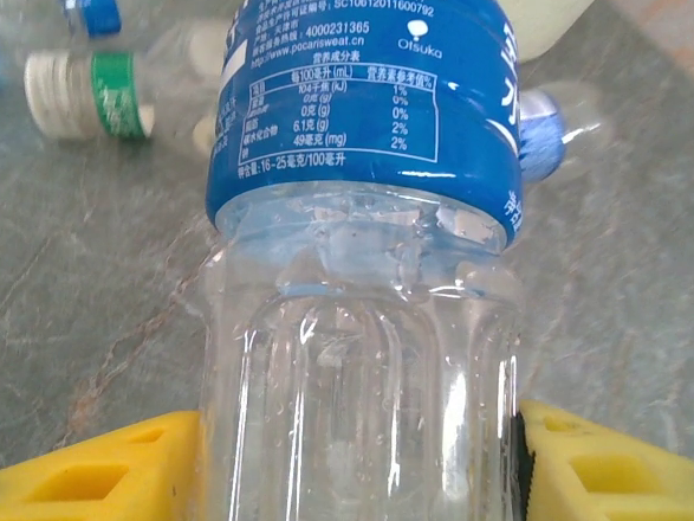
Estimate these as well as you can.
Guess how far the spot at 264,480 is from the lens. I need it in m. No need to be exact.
roughly 0.07m
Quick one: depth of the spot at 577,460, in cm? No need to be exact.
roughly 7cm
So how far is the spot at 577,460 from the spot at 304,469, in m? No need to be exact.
roughly 0.04m
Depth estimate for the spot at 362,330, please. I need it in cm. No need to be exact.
roughly 7cm
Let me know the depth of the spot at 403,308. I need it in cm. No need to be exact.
roughly 7cm
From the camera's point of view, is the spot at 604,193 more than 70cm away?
no
